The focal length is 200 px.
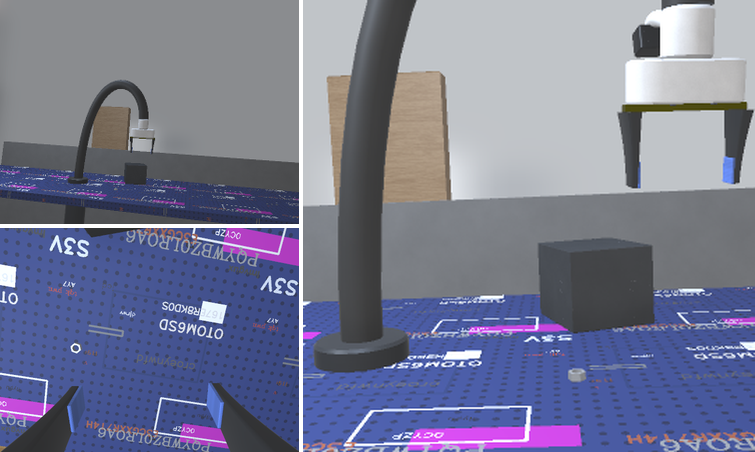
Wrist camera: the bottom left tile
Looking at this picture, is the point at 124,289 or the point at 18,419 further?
the point at 18,419

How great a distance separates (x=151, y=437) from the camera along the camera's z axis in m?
0.307

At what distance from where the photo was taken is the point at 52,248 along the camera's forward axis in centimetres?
25.5

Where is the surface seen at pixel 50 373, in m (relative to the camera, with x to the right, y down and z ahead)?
(-0.143, 0.049, 0.285)

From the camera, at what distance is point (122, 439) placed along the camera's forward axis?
1.006 ft

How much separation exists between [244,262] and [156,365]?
184 mm

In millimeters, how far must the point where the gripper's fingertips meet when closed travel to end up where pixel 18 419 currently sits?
272

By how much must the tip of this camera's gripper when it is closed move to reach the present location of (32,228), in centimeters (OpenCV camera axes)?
(-14.6, -17.8, 12.4)

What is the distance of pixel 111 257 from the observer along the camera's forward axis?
10.19 inches

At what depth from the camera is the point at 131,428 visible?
0.304m

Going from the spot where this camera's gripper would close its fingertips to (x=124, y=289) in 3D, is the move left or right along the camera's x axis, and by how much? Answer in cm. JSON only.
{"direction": "left", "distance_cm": 3.2}

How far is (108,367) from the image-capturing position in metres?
0.285

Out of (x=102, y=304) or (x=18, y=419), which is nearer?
(x=102, y=304)

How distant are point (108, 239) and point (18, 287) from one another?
13.6 cm

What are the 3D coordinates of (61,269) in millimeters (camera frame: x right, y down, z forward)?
(-116, -94, 260)

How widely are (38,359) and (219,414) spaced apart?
0.862 ft

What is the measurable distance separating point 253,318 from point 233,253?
9.4 centimetres

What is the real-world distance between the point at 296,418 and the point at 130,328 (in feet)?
0.959

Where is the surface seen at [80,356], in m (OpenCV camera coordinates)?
(-0.098, 0.024, 0.282)

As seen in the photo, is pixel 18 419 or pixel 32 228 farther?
pixel 18 419

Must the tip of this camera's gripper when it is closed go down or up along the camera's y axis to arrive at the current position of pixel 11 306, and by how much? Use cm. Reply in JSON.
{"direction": "up", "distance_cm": 8.1}

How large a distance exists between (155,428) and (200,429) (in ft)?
0.230

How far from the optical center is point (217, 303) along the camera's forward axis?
27.3cm

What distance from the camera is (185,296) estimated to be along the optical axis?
0.270 m

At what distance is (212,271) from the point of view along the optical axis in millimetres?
265
